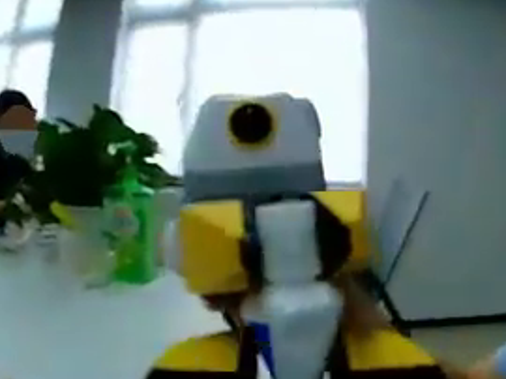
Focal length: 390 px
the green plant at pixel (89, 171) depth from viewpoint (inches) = 31
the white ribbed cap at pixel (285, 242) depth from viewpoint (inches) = 4
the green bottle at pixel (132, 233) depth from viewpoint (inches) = 26
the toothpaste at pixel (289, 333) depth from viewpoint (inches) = 4
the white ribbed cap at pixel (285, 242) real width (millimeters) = 13
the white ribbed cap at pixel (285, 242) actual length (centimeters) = 2
